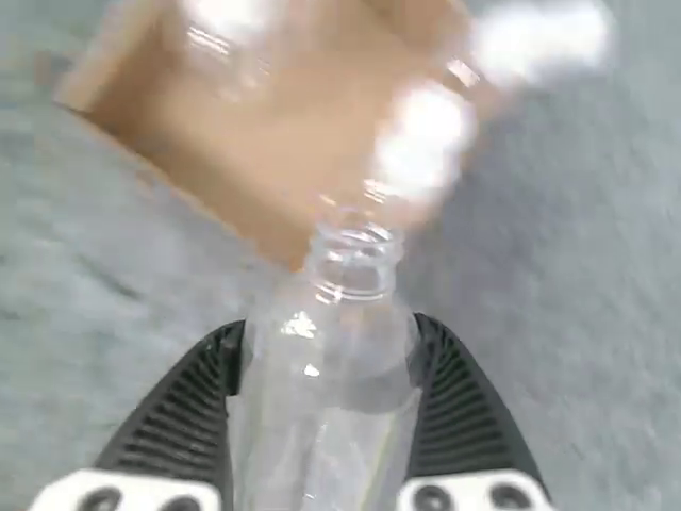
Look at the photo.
[request] Which is more close to camera, the box at (266, 138) or point (604, 67)? Tell me briefly.
[reply] Pretty sure it's the box at (266, 138).
[request] depth of point (623, 149)
Tell me briefly.
[reply] About 39.3cm from the camera.
[request] How long would a straight line from the box at (266, 138) to point (604, 67) be? Tell me briefly.
[reply] Around 28.4cm, point to point.
